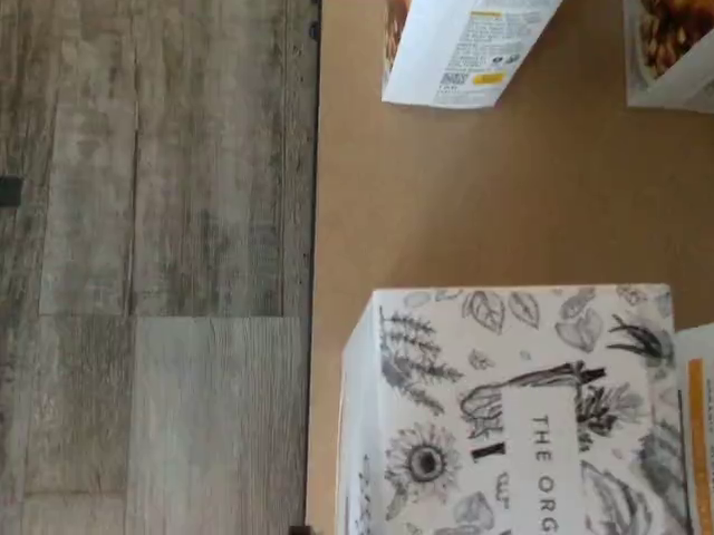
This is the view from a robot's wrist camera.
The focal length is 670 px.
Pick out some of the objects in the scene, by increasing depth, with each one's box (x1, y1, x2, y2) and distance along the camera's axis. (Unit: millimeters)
1. white floral box: [336, 284, 688, 535], 134 mm
2. white orange box: [383, 0, 562, 109], 287 mm
3. white orange box: [624, 0, 714, 113], 309 mm

